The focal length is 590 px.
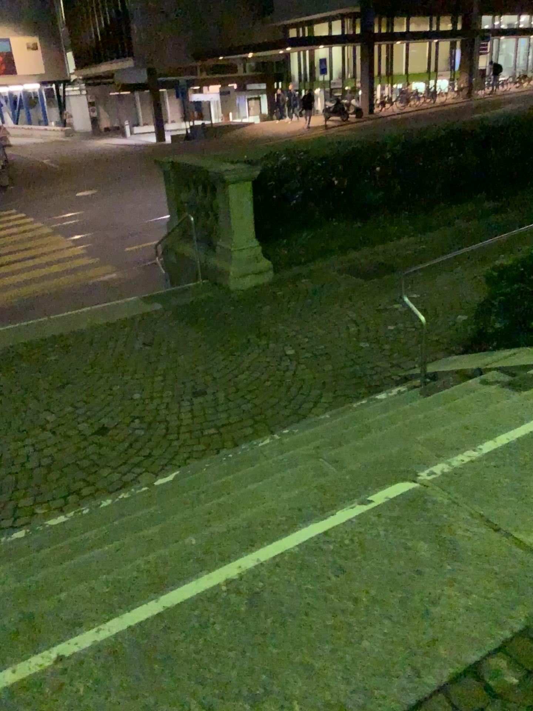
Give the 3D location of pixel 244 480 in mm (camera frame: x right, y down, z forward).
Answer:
(-108, 685, 3053)

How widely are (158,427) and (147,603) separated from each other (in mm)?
2623

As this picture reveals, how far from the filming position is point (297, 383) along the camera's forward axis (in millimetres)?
4848

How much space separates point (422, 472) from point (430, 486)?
147mm

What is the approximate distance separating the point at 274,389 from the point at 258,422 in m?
0.53

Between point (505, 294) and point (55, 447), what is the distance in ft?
12.1

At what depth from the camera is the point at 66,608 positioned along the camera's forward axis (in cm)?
203

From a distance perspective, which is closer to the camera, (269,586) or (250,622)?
(250,622)

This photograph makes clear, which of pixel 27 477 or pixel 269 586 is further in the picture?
pixel 27 477

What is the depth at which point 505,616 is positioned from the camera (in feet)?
5.45

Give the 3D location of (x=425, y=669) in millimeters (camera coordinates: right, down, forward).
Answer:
(411, 829, 1525)

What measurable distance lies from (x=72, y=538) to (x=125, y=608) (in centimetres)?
108

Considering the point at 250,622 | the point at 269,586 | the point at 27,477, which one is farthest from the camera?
the point at 27,477

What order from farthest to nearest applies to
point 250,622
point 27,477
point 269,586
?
1. point 27,477
2. point 269,586
3. point 250,622

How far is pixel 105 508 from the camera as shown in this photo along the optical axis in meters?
3.25

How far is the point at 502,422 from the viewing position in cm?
282

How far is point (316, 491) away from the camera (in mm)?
2543

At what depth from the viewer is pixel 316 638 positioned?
1633 millimetres

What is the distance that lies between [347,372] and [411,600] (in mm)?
3210

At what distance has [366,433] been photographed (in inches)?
127

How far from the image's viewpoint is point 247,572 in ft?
6.28

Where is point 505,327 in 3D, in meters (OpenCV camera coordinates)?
(1.94, -0.16, 4.77)
